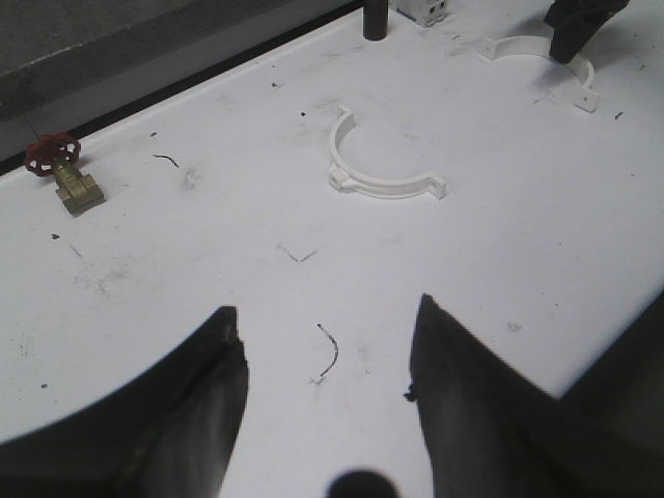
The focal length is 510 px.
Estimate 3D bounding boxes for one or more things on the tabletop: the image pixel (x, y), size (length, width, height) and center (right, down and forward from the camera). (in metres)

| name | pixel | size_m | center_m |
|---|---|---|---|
| white curved plastic bracket | [343, 177] | [0.141, 0.074, 0.017] | [0.033, -0.075, 0.482] |

